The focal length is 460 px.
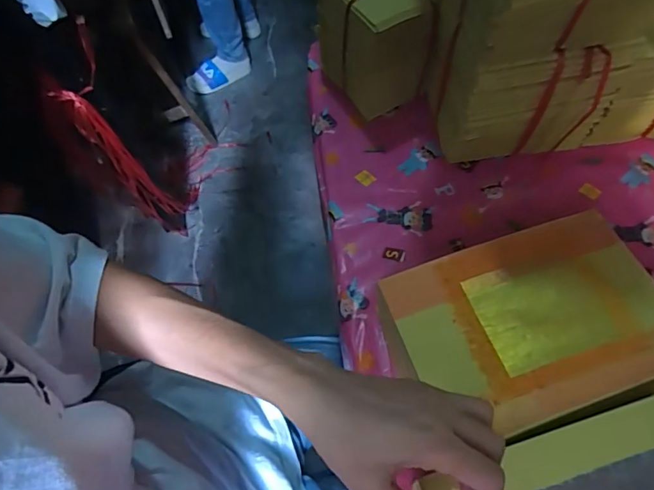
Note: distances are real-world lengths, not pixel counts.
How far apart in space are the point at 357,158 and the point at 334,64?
130 mm

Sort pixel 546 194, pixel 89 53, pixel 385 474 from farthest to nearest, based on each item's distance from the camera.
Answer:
pixel 89 53 > pixel 546 194 > pixel 385 474

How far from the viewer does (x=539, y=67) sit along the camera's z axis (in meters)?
0.412

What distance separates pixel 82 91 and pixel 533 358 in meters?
0.973

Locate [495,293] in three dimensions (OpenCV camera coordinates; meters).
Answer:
(0.148, 0.043, 0.401)

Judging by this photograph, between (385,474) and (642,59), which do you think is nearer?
(385,474)

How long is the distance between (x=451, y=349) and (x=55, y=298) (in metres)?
0.302

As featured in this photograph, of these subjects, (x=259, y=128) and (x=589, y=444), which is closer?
(x=589, y=444)

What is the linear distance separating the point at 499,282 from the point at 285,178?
3.690 ft

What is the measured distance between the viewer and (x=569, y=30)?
38.3cm

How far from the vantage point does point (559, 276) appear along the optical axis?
1.334ft

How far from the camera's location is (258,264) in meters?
1.369

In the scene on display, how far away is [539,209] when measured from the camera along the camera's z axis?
0.503 m

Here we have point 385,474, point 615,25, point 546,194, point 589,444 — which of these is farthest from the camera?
point 546,194

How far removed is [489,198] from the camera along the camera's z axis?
1.681ft

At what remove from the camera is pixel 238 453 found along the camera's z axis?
52.5 cm

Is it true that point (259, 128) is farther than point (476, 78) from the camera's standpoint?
Yes

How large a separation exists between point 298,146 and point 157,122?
1.409 ft

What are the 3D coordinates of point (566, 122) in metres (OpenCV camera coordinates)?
(0.261, -0.134, 0.490)

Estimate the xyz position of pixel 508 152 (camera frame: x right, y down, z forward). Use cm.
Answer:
(21.2, -10.8, 52.8)

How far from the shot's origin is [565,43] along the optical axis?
1.303 feet

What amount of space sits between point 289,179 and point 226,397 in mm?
987

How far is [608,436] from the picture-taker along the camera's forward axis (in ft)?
1.049
